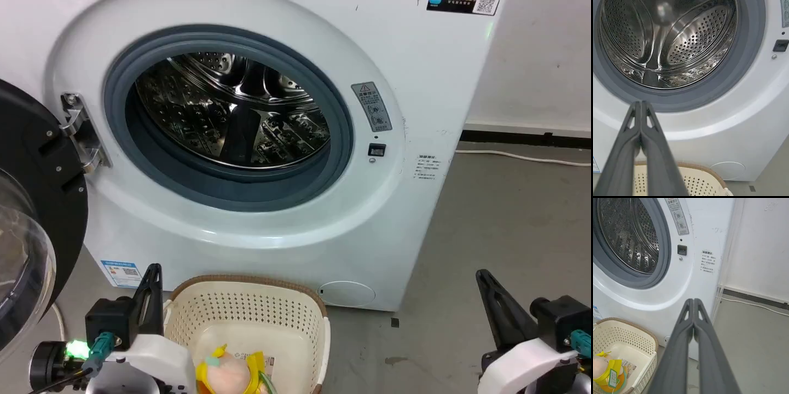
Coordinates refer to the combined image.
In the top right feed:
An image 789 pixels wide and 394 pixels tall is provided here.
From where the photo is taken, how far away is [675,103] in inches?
15.97

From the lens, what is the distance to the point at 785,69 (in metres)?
0.375

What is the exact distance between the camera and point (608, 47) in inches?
14.34

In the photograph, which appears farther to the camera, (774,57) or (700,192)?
(700,192)

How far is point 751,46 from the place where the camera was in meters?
0.339

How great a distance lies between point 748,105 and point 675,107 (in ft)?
0.532

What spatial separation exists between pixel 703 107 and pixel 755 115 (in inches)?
4.41

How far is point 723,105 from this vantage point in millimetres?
421

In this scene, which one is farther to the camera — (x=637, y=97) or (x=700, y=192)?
(x=700, y=192)

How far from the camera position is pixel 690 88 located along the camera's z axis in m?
0.448

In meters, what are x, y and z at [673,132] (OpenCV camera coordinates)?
(-0.049, 0.095, 0.454)

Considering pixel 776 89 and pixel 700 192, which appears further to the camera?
pixel 700 192

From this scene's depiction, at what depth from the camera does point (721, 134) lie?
1.476ft

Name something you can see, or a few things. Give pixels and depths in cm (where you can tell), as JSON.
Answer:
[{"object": "cream basket", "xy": [707, 189], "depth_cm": 50.9}, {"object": "steel drum", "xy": [667, 29]}, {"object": "white washing machine", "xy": [735, 128], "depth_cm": 44.1}]

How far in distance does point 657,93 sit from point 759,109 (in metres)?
0.240

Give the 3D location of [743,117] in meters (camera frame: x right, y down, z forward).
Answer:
(0.115, 0.046, 0.429)

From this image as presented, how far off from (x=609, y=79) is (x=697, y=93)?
0.209 metres

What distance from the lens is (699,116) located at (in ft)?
1.426
